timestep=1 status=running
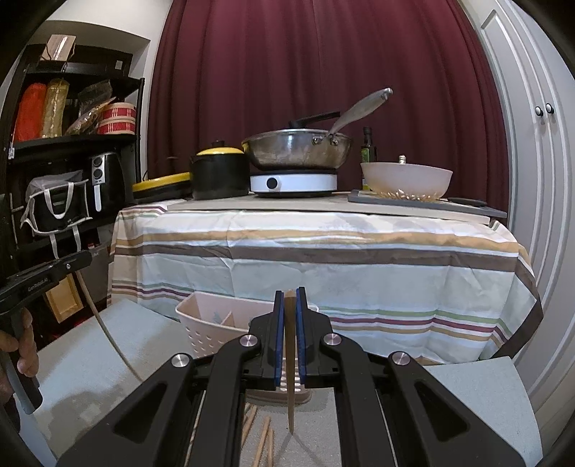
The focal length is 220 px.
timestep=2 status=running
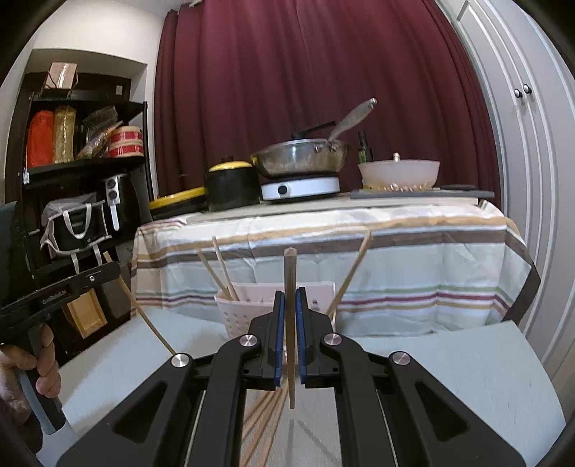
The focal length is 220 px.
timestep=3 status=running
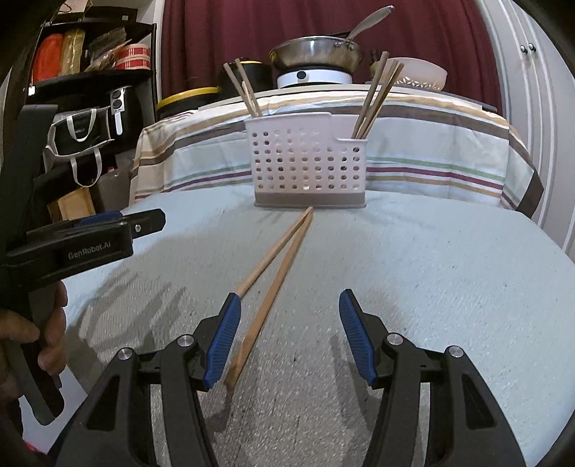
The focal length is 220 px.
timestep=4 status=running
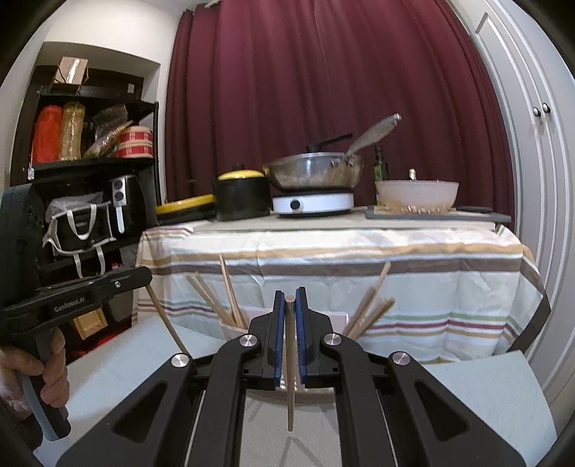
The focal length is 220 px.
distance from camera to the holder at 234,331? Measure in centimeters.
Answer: The depth of the holder at 234,331 is 29.2 cm.
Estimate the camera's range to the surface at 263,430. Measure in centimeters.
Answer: Along the camera's viewing axis, the surface at 263,430 is 23.4 cm out.
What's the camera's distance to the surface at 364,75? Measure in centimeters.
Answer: The estimated depth of the surface at 364,75 from the camera is 72.8 cm.
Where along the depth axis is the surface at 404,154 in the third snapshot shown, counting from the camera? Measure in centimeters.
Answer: The distance from the camera to the surface at 404,154 in the third snapshot shown is 42.2 cm.
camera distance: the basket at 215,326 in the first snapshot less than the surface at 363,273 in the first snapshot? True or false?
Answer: true
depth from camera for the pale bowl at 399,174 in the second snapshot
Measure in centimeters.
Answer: The depth of the pale bowl at 399,174 in the second snapshot is 44.9 cm.
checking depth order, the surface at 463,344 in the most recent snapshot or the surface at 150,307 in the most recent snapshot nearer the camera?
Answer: Of the surface at 150,307 in the most recent snapshot and the surface at 463,344 in the most recent snapshot, the one nearer the lens is the surface at 463,344 in the most recent snapshot.
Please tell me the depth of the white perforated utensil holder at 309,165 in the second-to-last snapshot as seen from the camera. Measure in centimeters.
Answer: In camera coordinates, the white perforated utensil holder at 309,165 in the second-to-last snapshot has a depth of 30.8 cm.
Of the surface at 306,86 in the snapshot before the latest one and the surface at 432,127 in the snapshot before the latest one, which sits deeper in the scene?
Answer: Between the surface at 306,86 in the snapshot before the latest one and the surface at 432,127 in the snapshot before the latest one, the more distant from the lens is the surface at 306,86 in the snapshot before the latest one.
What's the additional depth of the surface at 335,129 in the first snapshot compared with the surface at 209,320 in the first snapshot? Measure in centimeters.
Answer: The front-to-back separation from the surface at 209,320 in the first snapshot back to the surface at 335,129 in the first snapshot is 10.5 cm.
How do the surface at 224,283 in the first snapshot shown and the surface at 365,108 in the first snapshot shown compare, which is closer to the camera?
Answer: Between the surface at 224,283 in the first snapshot shown and the surface at 365,108 in the first snapshot shown, the one closer to the camera is the surface at 365,108 in the first snapshot shown.
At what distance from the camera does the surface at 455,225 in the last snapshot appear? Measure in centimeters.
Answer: The depth of the surface at 455,225 in the last snapshot is 38.8 cm.
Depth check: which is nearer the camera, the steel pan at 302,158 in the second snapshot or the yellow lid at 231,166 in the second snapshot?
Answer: Of the yellow lid at 231,166 in the second snapshot and the steel pan at 302,158 in the second snapshot, the one nearer the lens is the steel pan.
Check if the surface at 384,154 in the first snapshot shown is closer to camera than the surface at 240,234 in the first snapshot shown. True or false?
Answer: false
